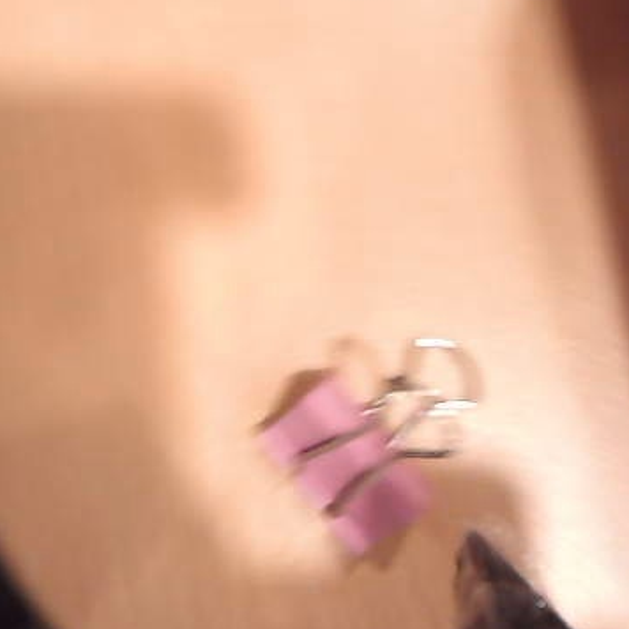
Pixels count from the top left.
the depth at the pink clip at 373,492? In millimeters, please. I'd estimate 141 millimeters.
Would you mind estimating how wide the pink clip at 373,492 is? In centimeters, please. roughly 1.7 centimeters
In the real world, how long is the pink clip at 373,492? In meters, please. Around 0.027 meters long.
